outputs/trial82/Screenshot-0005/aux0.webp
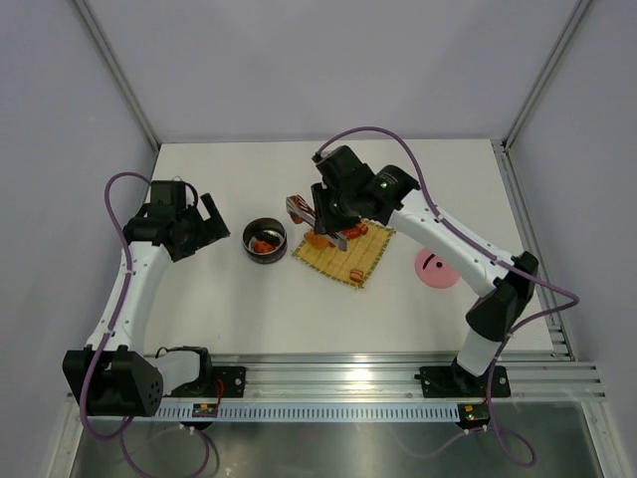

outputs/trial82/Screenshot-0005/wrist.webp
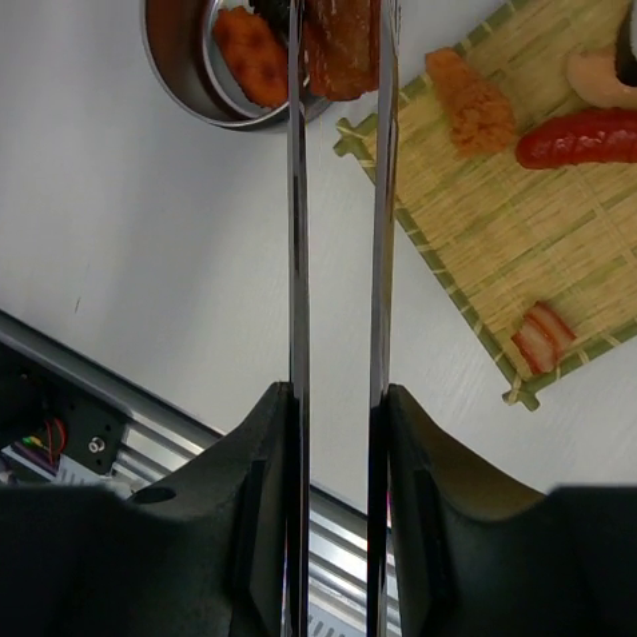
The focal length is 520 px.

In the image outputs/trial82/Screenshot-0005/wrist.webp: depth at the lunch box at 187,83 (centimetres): 33.8
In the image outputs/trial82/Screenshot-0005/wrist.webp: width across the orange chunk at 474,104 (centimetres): 3.5
